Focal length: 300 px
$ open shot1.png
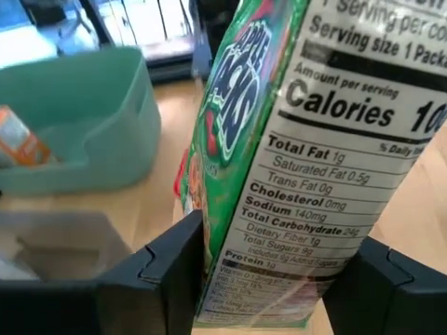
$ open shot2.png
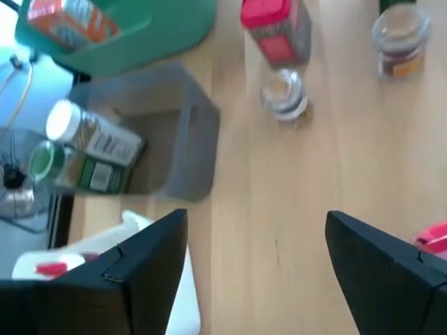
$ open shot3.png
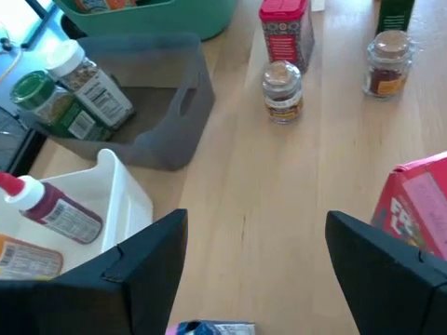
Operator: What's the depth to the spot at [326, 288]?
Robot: 24.2 centimeters
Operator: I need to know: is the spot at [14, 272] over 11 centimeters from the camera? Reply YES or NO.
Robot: YES
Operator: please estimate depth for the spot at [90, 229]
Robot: 31.3 centimeters
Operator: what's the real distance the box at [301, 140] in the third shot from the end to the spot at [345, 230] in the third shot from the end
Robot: 2.6 centimeters
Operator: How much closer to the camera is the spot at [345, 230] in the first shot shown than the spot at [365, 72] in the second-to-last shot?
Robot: 22.4 centimeters
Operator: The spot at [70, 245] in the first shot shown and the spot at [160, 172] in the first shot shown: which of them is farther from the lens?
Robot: the spot at [160, 172] in the first shot shown
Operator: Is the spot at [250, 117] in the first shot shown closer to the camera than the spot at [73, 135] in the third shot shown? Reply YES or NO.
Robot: YES
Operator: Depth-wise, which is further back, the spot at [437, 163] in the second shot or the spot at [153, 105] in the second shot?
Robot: the spot at [153, 105] in the second shot
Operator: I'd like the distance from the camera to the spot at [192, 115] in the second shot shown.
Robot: 30.4 centimeters
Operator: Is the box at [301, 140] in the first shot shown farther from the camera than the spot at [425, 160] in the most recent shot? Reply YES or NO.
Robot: NO
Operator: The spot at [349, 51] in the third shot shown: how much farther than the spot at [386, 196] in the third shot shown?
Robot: 19.0 centimeters
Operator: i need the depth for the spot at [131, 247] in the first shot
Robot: 36.1 centimeters
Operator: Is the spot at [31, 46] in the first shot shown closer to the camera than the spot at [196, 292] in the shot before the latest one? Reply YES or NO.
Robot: NO
